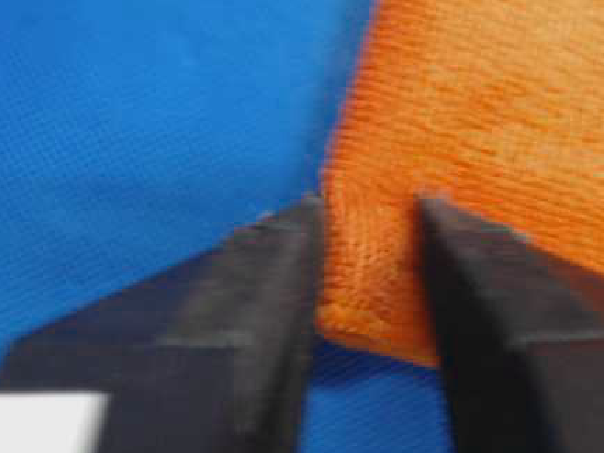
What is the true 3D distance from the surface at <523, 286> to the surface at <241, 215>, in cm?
about 7.3 centimetres
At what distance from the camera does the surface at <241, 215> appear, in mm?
about 162 millimetres
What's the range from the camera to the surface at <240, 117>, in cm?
about 16.3 centimetres
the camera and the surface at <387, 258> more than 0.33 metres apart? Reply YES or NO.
NO
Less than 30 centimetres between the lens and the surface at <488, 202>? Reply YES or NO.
YES
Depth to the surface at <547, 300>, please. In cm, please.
about 9.4 centimetres
